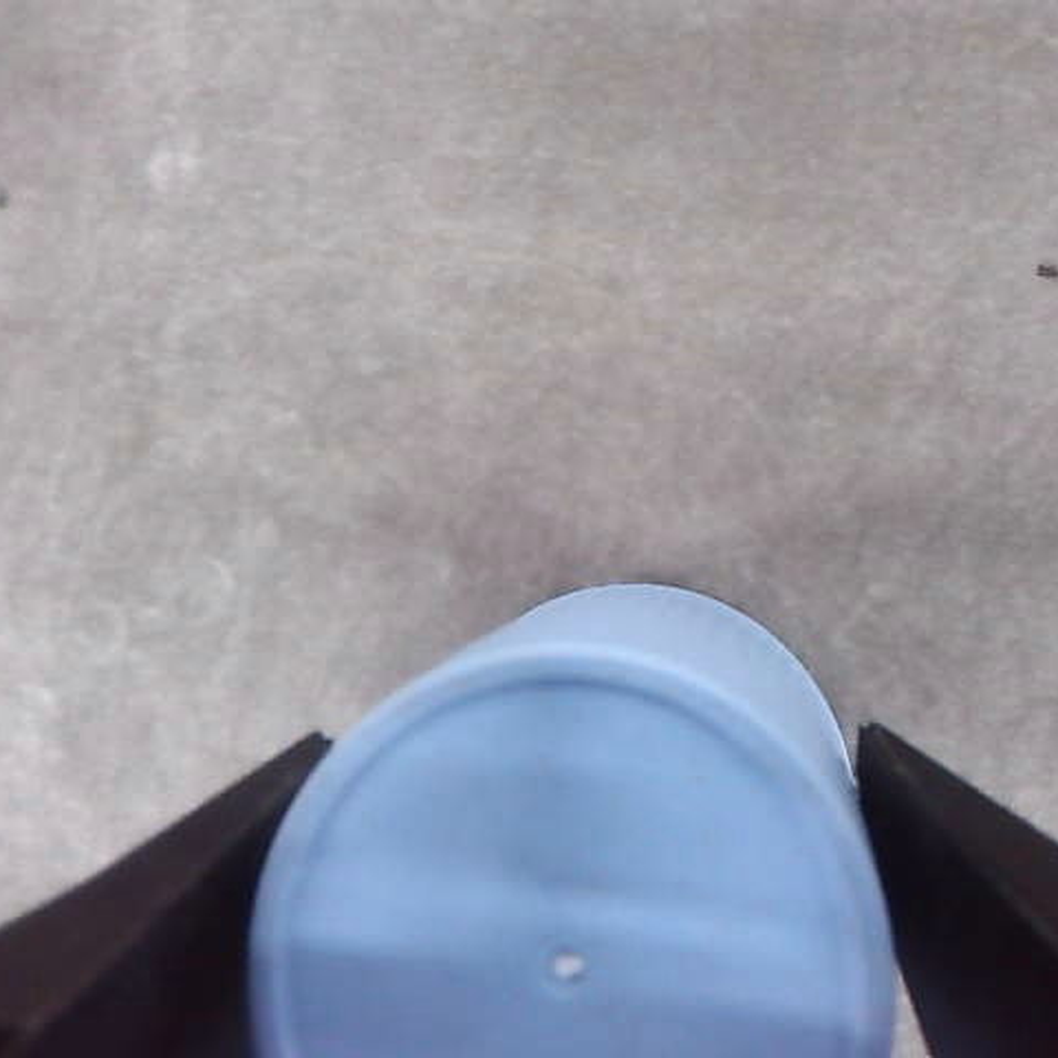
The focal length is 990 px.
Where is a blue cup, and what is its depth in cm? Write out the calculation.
Position in the image: (585, 847)
Edges: (285, 821), (858, 821)
Size in pixels = 858 - 285 = 573 px
Physical size ~ 5.0 cm
Depth = focal length * physical size / size in pixels = 990 * 5.0 / 573 = 8.6 cm
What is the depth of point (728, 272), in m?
0.204
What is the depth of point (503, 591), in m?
0.199
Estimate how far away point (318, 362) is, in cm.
21.0
